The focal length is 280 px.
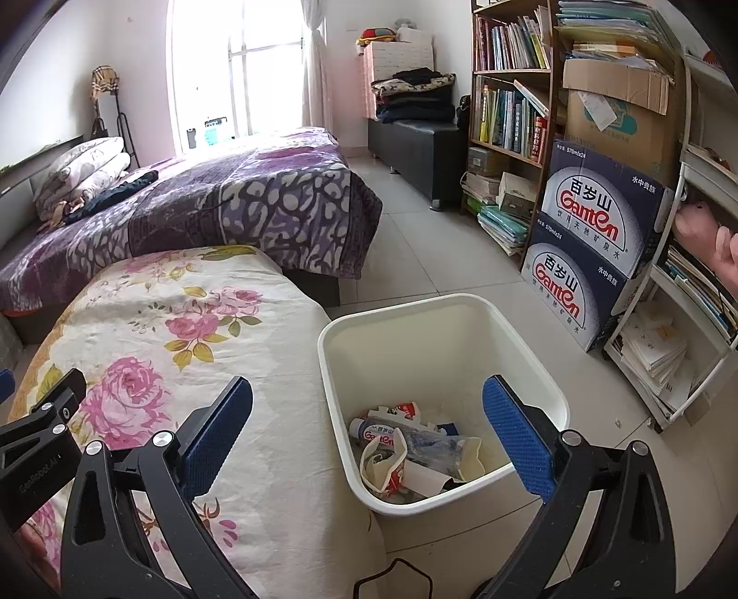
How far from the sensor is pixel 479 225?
1.169m

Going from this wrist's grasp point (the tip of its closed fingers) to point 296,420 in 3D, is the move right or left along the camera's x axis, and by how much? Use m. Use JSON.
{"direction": "left", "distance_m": 0.067}

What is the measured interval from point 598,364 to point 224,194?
1002mm

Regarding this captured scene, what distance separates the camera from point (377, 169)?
1.940m

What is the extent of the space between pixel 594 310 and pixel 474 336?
46.5 centimetres

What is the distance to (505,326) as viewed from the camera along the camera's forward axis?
318mm

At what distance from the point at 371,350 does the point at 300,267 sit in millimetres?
300

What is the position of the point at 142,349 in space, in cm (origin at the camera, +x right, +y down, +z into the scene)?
(-30.8, 6.5, 29.1)

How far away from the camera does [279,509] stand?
170 millimetres

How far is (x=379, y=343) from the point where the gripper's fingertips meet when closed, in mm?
231

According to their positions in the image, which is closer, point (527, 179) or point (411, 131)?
point (527, 179)

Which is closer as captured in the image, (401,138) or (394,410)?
(394,410)

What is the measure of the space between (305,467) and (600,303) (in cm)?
72.1

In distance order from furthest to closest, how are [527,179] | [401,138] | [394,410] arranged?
[401,138] → [527,179] → [394,410]

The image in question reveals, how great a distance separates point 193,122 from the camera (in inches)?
75.68

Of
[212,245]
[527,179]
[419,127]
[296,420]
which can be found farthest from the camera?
[419,127]

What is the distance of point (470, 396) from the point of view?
0.414 metres

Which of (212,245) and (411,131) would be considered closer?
(212,245)

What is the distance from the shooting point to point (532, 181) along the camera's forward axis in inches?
34.03

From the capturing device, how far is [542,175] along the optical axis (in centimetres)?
67.0

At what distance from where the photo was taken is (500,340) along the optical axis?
1.076ft

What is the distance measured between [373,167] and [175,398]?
83.58 inches

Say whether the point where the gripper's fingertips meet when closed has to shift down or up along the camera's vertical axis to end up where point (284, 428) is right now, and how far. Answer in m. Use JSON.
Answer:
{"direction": "down", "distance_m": 0.077}

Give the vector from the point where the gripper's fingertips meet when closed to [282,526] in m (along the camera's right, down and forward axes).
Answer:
(-0.067, 0.135, 0.029)

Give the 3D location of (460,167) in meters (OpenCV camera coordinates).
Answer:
(0.404, -0.592, 1.115)

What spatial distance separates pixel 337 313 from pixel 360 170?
1546mm

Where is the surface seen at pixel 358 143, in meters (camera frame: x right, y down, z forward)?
(-0.099, -1.426, 2.301)
